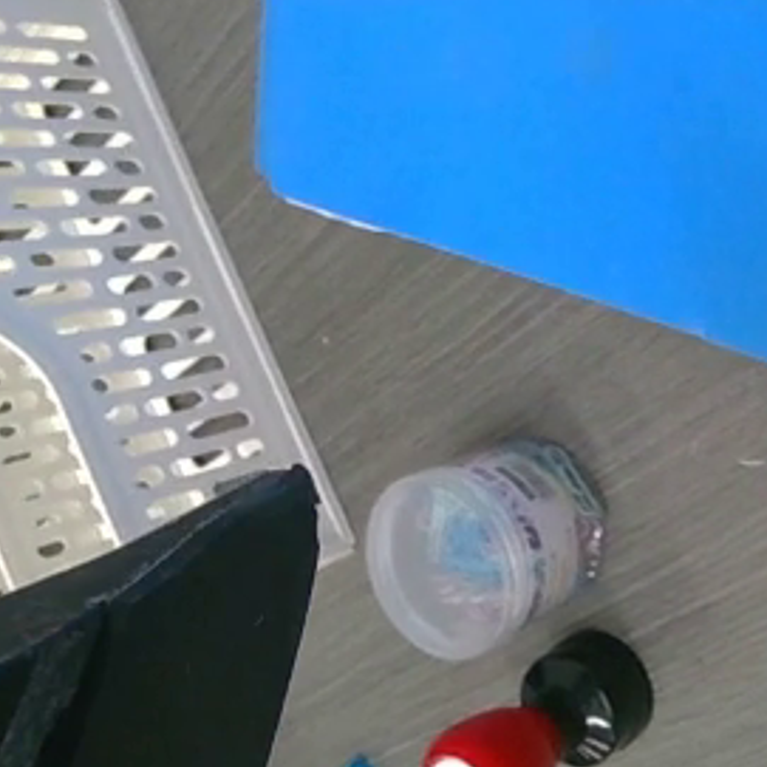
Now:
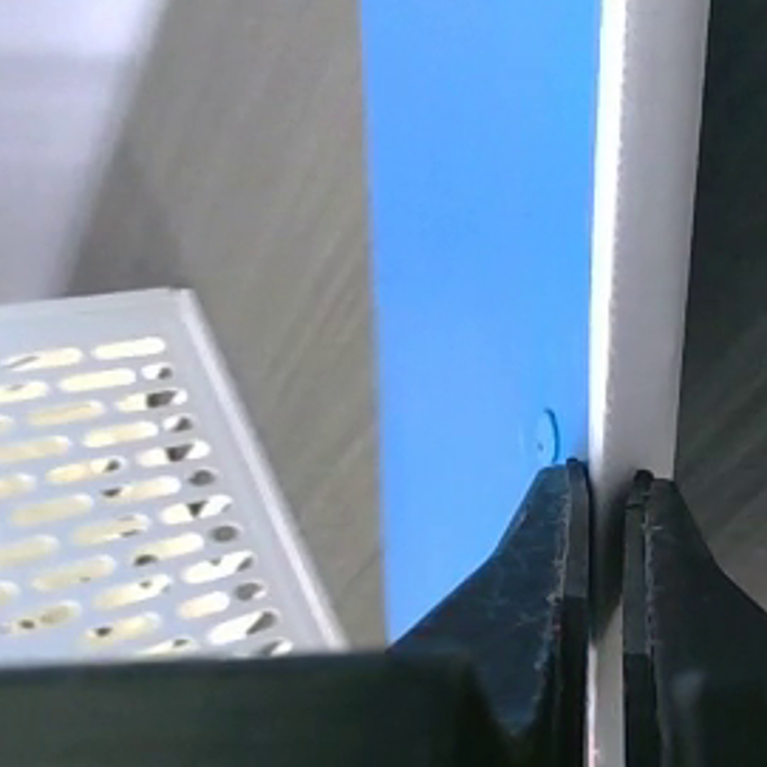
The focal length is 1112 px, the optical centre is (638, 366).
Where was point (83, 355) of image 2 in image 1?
[7, 27]
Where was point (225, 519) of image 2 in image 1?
[149, 208]
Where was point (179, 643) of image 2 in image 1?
[108, 316]
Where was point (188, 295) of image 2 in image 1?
out of view
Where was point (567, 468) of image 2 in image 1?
moved
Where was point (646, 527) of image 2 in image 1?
on the gripper
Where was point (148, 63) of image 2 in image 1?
out of view
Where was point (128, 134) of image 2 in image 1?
out of view
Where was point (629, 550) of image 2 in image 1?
on the gripper
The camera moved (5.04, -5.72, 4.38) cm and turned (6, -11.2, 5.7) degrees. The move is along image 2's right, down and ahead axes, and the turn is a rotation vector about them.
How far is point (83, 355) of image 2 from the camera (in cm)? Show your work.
In image 1: (7, 27)
Lens distortion: too large to triangulate
Depth by eye ≈ 41.9 cm
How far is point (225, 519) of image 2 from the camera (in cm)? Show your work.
In image 1: (149, 208)
Lens distortion: small
Without the rotation = (149, 208) rotated by (-6, 11.2, -5.7) degrees = (386, 367)
Shift in x = 386 − 225 = 161 px
Pixels from centre = 386 − 638 = -252 px
Depth = (focal length × move right − pixels from centre × move ahead) ÷ shift = (1112 × 5.04 − (-252) × 4.38) ÷ 161 = (5604.48 − (-1103.76)) ÷ 161 = 6708.24 ÷ 161 = 41.7 cm
